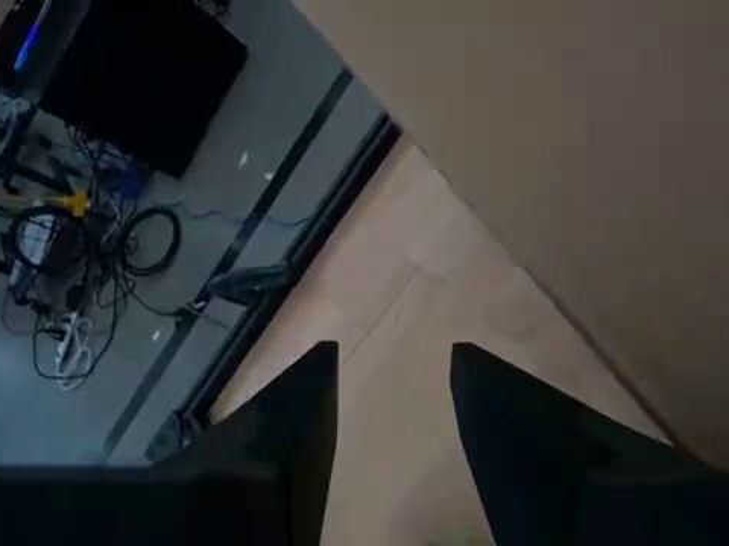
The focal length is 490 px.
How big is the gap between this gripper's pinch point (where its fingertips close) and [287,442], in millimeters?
50

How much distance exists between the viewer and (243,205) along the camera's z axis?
200.0 centimetres

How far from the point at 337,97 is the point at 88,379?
1642 mm

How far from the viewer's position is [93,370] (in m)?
2.147

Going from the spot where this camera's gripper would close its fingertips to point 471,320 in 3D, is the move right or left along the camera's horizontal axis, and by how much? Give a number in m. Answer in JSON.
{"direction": "right", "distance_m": 0.078}

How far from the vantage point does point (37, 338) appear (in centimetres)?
247.1

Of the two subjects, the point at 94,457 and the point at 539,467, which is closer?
the point at 539,467

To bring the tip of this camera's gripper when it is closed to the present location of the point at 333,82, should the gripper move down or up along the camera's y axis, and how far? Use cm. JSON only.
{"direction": "up", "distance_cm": 77.7}

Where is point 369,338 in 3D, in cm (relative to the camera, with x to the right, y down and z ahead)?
(0.4, 5.9, 43.8)

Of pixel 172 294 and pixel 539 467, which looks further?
pixel 172 294

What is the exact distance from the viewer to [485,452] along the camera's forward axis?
8.7cm

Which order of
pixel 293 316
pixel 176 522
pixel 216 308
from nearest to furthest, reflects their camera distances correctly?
pixel 176 522
pixel 293 316
pixel 216 308

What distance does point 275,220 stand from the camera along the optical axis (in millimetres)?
1937

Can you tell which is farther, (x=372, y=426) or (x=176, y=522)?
(x=372, y=426)

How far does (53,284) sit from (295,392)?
9.522 feet

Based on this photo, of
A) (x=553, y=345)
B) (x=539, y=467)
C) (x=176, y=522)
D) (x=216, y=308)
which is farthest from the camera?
(x=216, y=308)

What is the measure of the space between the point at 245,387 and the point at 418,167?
0.916 feet

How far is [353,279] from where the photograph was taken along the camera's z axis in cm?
46.9

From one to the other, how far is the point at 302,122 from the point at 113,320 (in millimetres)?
1236

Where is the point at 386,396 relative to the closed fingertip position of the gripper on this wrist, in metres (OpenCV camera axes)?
(0.012, 0.083, 0.301)

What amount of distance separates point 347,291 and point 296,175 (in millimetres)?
1563

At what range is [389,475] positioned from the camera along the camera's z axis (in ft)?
1.269

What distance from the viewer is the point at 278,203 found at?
195.7cm

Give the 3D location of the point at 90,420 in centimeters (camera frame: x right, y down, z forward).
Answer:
(-117.8, 63.6, 205.0)

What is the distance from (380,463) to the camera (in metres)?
0.395

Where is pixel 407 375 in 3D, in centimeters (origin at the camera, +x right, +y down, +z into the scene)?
(3.5, 8.4, 40.6)

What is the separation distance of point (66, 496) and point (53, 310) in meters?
2.854
